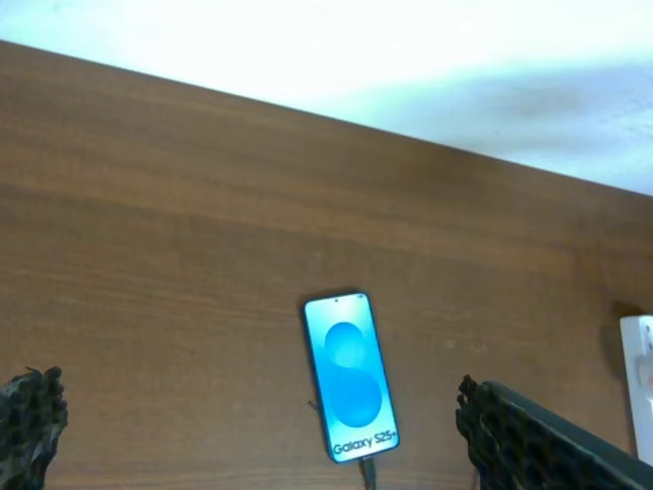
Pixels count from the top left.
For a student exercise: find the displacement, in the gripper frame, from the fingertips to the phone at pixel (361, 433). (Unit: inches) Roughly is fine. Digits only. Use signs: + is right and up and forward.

(4, -11, 9)

